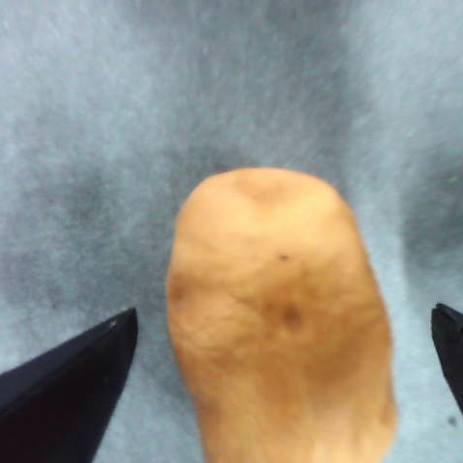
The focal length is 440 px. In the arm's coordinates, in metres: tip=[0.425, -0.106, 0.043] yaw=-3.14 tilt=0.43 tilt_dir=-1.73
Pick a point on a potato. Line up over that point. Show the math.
Potato: pixel (277, 322)
Going straight down, the gripper lands at: (285, 320)
Gap right in the picture: about -0.003 m
Gap up in the picture: about 0.002 m
Picture right, in the arm's axes = (cos(yaw), sin(yaw)) = (cos(-3.14), sin(-3.14)) = (-1.000, -0.002)
Picture up, in the arm's axes = (-sin(yaw), cos(yaw)) = (0.002, -1.000)
Move = gap right * picture right + gap up * picture up = -0.003 * (-1.000, -0.002) + 0.002 * (0.002, -1.000) = (0.003, -0.002) m
New position = tip + move = (0.425, -0.106) + (0.003, -0.002) = (0.428, -0.108) m
Distance to move = sqrt(0.003^2 + (-0.002)^2) = 0.004 m
Lined up before the move (within 0.02 m)? 0.004 < 0.02, so yes
